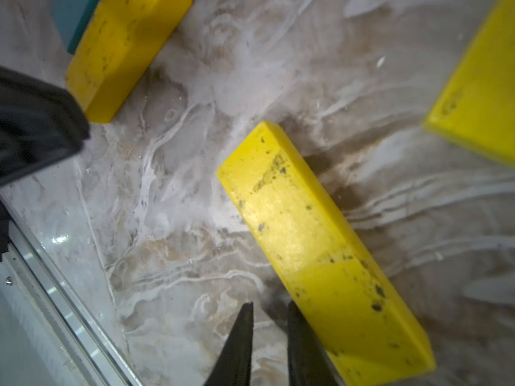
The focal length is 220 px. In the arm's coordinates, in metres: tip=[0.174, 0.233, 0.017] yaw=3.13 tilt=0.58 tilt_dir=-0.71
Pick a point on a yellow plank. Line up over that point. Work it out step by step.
Yellow plank: pixel (508, 109)
Where the gripper would land: (277, 308)
Error right in the image ~ 0.064 m
Error up in the image ~ 0.073 m
Image right, in the arm's axes = (cos(yaw), sin(yaw)) = (cos(3.13), sin(3.13)) = (-1.000, 0.012)
Image up, in the arm's axes = (-sin(yaw), cos(yaw)) = (-0.012, -1.000)
Move = error right * image right + error up * image up = 0.064 * (-1.000, 0.012) + 0.073 * (-0.012, -1.000) = (-0.065, -0.072) m
New position = tip + move = (0.174, 0.233) + (-0.065, -0.072) = (0.109, 0.161) m
Distance to move = sqrt((-0.065)**2 + (-0.072)**2) = 0.097 m
Lined up before the move (within 0.02 m)? 0.097 >= 0.02, so no
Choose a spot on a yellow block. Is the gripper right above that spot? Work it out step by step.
Yellow block: pixel (130, 27)
Where the gripper would land: (277, 308)
Error right in the image ~ -0.064 m
Error up in the image ~ 0.118 m
Image right, in the arm's axes = (cos(yaw), sin(yaw)) = (cos(3.13), sin(3.13)) = (-1.000, 0.012)
Image up, in the arm's axes = (-sin(yaw), cos(yaw)) = (-0.012, -1.000)
Move = error right * image right + error up * image up = -0.064 * (-1.000, 0.012) + 0.118 * (-0.012, -1.000) = (0.063, -0.119) m
New position = tip + move = (0.174, 0.233) + (0.063, -0.119) = (0.237, 0.114) m
Distance to move = sqrt(0.063**2 + (-0.119)**2) = 0.135 m
Lined up (within 0.02 m)? 0.135 >= 0.02, so no
